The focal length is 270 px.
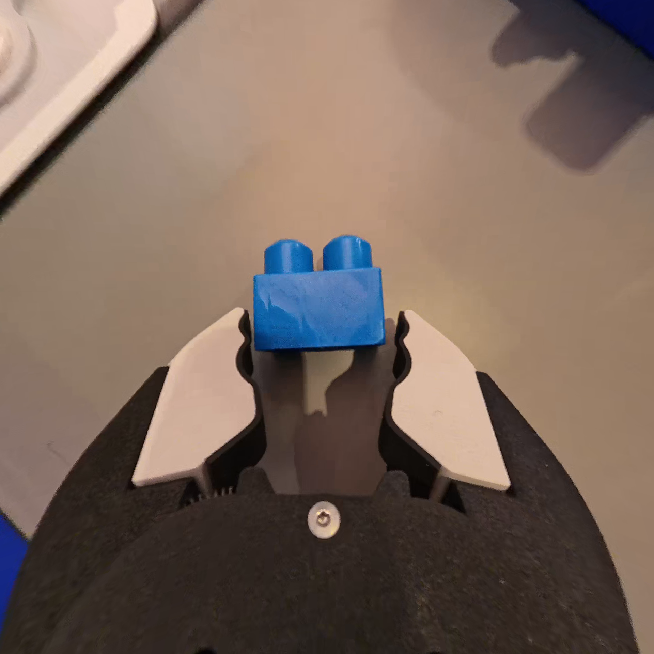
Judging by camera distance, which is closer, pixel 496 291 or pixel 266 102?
pixel 496 291

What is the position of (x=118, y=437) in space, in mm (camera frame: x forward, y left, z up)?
(67, 51, -27)

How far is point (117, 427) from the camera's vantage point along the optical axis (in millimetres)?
69

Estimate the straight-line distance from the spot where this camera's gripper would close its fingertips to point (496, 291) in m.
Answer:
0.10

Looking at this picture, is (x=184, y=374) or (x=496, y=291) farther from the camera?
(x=496, y=291)

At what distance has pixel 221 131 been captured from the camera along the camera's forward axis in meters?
0.18

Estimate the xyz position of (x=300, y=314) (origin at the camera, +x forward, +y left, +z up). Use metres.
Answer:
(0.132, 0.013, 0.006)

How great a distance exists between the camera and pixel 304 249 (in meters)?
0.14

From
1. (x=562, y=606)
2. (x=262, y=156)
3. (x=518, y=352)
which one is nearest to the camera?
(x=562, y=606)

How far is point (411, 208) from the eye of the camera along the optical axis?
0.553 feet

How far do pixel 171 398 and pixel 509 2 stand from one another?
11.86 inches

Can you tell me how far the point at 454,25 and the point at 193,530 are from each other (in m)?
0.29

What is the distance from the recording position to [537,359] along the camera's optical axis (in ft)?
0.51

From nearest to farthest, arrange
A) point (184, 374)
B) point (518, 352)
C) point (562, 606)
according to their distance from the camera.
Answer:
point (562, 606)
point (184, 374)
point (518, 352)

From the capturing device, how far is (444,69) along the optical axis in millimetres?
177

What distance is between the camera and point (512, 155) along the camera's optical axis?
0.17 metres

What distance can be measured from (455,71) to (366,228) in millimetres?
119

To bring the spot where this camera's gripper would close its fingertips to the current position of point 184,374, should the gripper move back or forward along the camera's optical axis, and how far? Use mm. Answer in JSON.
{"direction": "back", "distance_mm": 59}

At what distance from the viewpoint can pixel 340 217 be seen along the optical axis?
6.71 inches

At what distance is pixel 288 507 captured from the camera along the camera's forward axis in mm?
51

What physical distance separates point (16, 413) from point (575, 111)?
1.279ft

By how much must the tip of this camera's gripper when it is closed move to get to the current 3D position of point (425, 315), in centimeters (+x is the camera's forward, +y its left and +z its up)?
(1.7, -5.9, -0.1)

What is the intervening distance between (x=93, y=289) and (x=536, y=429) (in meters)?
0.28

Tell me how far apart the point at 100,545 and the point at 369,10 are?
0.963ft

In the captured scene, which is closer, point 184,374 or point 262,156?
point 184,374

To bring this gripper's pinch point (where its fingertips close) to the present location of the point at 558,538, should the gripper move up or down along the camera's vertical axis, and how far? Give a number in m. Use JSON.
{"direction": "down", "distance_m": 0.047}

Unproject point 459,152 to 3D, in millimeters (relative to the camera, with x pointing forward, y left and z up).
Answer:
(171, -83, 108)
